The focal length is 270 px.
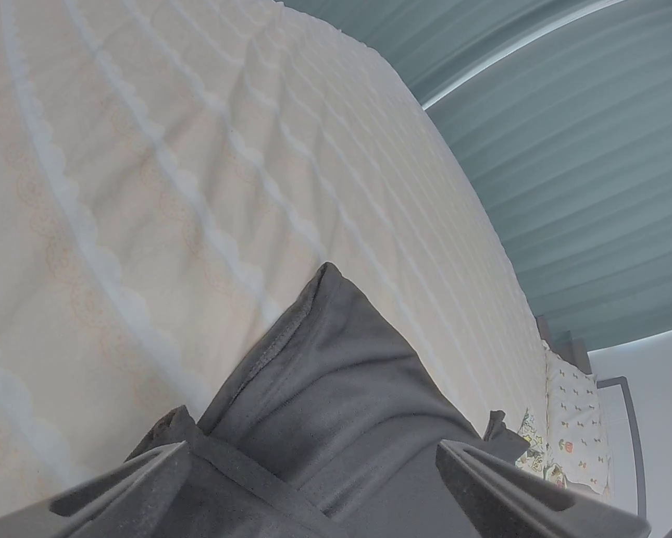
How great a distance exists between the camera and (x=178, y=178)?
0.565 feet

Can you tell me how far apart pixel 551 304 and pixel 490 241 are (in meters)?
0.98

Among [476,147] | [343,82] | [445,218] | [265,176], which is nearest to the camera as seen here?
[265,176]

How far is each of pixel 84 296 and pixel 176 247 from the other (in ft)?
0.20

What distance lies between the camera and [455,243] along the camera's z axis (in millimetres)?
567

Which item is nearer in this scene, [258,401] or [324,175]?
[258,401]

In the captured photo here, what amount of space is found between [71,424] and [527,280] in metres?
1.90

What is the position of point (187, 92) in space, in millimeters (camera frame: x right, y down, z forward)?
(-130, -168, 209)

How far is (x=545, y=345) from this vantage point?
4.090 ft

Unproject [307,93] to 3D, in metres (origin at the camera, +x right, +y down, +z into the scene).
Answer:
(-0.037, -0.255, 0.364)

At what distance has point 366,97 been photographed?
0.56 meters

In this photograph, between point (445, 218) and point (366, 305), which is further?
point (445, 218)

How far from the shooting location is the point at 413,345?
0.30 meters

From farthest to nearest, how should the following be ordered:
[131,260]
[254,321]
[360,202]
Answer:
1. [360,202]
2. [254,321]
3. [131,260]

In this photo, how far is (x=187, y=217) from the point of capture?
0.544 ft

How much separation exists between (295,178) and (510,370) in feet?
2.24

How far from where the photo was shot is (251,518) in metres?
0.11

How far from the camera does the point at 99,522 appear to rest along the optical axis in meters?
0.03

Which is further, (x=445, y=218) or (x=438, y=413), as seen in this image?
(x=445, y=218)

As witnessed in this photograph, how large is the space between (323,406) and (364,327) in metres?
0.08

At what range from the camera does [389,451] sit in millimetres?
203

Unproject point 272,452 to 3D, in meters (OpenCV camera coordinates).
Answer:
(-0.036, 0.107, 0.133)

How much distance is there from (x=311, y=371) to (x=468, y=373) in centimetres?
32.9
